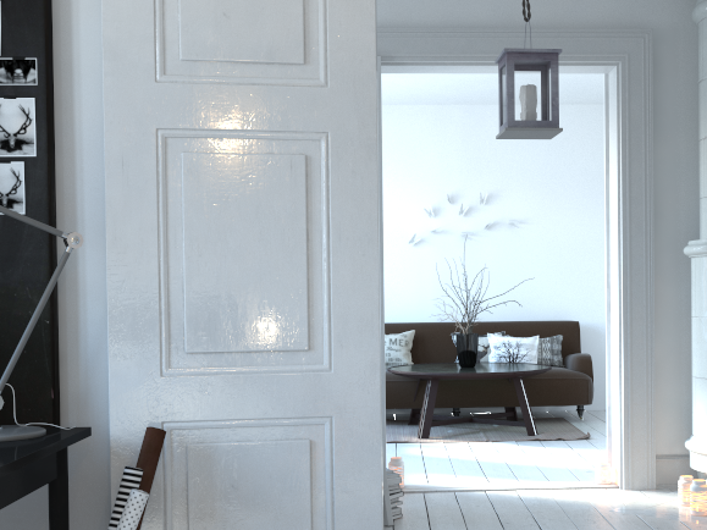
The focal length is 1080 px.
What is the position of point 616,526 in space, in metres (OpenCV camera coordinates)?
(1.20, 1.20, 4.83)

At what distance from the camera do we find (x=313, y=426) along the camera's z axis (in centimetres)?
275

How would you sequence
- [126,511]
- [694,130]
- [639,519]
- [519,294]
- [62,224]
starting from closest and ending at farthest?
1. [126,511]
2. [62,224]
3. [639,519]
4. [694,130]
5. [519,294]

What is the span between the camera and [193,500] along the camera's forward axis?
8.85 feet

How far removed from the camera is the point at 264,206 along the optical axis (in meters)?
2.74

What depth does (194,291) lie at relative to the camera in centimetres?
271

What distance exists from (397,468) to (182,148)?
3545 mm

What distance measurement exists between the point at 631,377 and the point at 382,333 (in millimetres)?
1377

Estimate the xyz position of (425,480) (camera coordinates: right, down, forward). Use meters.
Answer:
(0.42, 1.25, 6.23)

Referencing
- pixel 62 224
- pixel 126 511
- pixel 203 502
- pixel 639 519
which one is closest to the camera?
pixel 126 511

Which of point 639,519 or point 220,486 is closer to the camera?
point 220,486

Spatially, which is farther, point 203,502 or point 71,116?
point 71,116

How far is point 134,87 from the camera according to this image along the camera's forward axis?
271cm

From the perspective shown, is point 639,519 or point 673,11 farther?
point 673,11

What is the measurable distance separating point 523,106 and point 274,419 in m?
1.98

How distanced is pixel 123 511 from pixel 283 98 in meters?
1.07

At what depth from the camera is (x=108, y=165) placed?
270 centimetres

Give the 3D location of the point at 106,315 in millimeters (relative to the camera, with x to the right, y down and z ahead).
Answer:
(-634, 133, 2866)

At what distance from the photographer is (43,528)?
2.86 meters

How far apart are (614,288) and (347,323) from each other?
3479 millimetres

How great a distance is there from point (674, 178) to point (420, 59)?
153 cm

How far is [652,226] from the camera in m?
5.78

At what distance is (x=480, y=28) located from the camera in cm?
584
